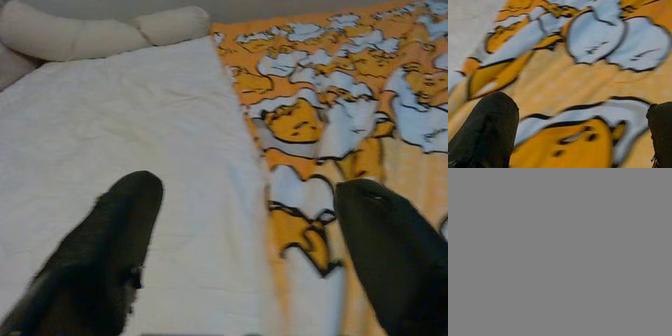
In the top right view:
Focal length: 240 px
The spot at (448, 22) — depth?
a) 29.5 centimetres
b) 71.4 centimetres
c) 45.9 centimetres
b)
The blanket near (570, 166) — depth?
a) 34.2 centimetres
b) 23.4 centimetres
b)
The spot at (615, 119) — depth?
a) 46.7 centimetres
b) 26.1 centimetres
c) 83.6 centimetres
b)
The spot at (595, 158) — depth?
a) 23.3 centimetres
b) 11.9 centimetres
a)
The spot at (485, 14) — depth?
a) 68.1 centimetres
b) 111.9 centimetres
a)
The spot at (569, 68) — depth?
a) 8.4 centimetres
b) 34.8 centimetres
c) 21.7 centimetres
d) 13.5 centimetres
b)
